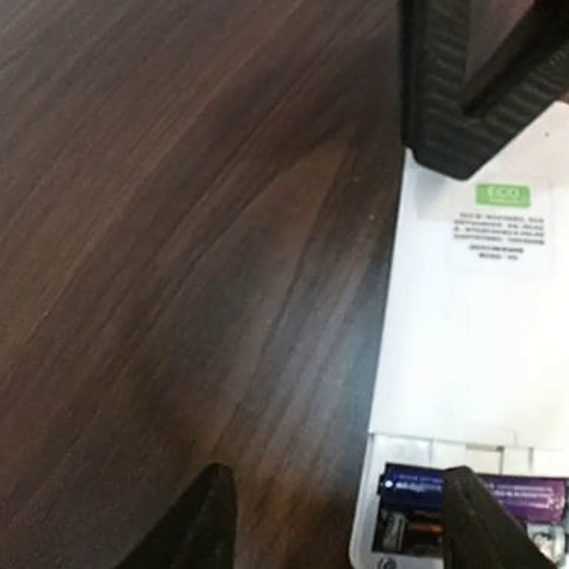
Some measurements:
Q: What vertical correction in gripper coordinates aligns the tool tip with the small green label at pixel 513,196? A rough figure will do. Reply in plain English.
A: The TCP, moving up or down in the end effector's frame to center on the small green label at pixel 513,196, needs to go 4 cm up.
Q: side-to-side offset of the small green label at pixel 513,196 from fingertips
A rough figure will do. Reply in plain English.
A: With respect to the gripper tips, the lateral displacement of the small green label at pixel 513,196 is 5 cm right.
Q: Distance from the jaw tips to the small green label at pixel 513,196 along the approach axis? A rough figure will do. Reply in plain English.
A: Along where the gripper points, the separation between its tips and the small green label at pixel 513,196 is 6 cm.
